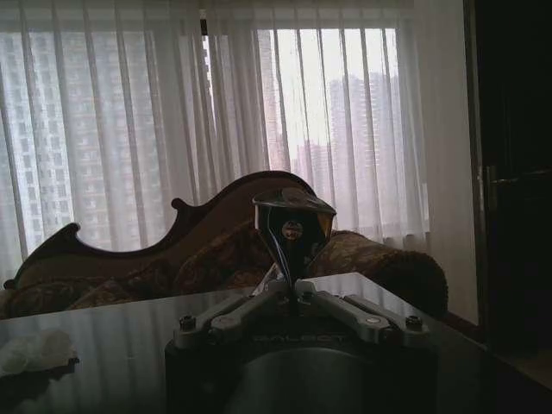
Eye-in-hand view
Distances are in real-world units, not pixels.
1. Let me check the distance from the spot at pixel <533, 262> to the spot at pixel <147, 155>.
240.6 cm
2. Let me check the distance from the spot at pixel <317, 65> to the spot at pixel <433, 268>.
194.4 cm
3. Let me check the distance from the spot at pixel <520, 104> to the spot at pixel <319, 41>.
145.5 cm
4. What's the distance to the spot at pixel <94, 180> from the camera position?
229.9 cm
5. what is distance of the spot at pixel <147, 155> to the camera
235.7 cm
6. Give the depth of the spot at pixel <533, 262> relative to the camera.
173.6 cm
